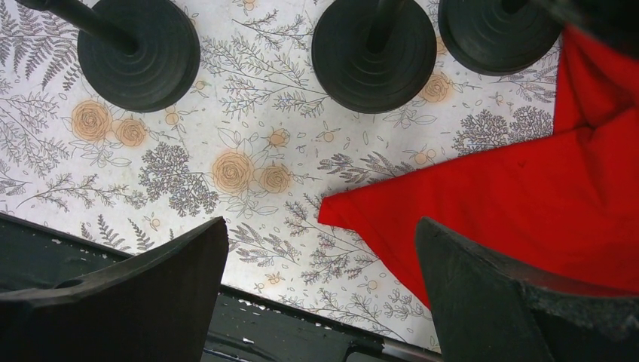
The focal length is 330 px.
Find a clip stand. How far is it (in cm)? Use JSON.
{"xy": [374, 50], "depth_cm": 28.1}
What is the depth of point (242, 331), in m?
0.320
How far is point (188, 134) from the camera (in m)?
0.313
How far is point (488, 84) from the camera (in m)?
0.304
